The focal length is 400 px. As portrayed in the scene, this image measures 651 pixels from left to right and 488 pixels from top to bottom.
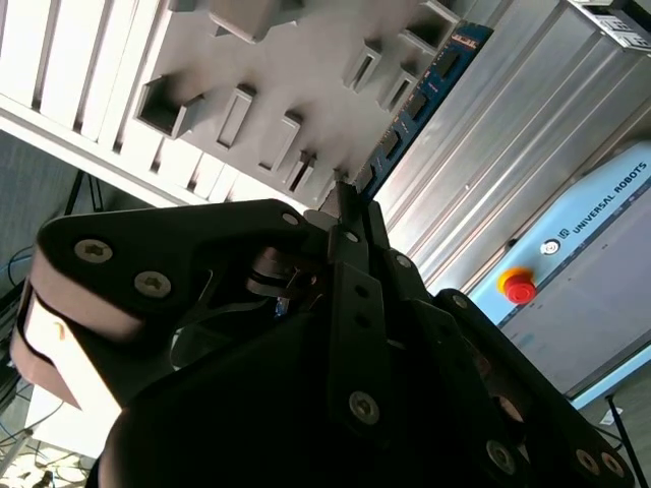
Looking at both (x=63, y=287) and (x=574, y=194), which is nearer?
(x=63, y=287)

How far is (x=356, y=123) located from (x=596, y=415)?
210.5 cm

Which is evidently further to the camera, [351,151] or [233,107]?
[351,151]

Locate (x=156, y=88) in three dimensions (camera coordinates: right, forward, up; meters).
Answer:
(-0.143, 0.340, 0.129)

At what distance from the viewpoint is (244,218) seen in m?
0.11

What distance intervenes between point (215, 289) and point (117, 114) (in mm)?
351

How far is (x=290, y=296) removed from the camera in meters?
0.12

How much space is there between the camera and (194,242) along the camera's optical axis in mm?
92

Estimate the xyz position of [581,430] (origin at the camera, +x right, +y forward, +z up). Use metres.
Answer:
(0.059, 0.091, -0.044)

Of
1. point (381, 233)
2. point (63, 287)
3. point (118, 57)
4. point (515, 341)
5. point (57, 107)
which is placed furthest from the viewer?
point (515, 341)

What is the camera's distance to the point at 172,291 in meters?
0.08

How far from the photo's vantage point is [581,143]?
37.1cm

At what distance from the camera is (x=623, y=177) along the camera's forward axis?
1.149ft

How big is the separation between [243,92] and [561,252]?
337 mm

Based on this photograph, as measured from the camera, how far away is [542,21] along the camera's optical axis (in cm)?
32.2

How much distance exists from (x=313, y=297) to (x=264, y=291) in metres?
0.01

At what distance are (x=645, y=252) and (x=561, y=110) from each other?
17.2 cm

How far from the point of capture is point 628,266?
0.40 metres

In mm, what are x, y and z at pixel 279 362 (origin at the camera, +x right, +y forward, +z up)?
(-8, 75, -23)

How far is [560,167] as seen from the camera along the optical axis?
0.38 m

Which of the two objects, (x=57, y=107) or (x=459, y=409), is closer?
(x=459, y=409)

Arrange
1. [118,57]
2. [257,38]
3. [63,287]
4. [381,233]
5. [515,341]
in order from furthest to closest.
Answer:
[515,341] > [118,57] > [257,38] > [381,233] > [63,287]

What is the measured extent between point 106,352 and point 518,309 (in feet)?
1.46
